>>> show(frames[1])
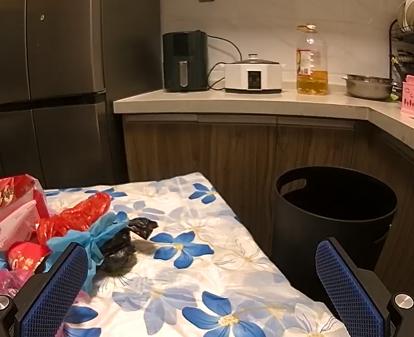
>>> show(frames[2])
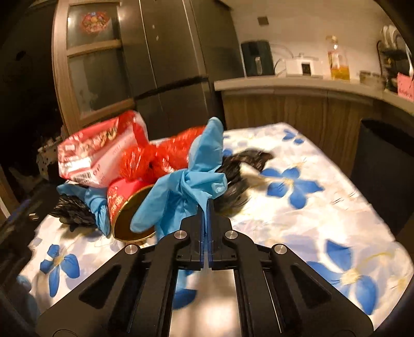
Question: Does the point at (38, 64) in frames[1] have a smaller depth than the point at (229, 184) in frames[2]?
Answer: no

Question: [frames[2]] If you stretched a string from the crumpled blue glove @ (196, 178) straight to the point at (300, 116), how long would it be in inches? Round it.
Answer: 31

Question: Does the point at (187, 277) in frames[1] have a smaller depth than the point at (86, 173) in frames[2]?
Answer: no

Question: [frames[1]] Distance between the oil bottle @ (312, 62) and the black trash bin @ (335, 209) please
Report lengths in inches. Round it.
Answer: 34

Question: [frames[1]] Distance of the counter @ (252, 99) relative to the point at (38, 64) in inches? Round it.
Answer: 35

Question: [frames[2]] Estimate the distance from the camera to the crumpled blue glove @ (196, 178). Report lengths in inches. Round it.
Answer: 5

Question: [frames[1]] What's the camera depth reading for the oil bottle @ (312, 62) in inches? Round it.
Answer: 46

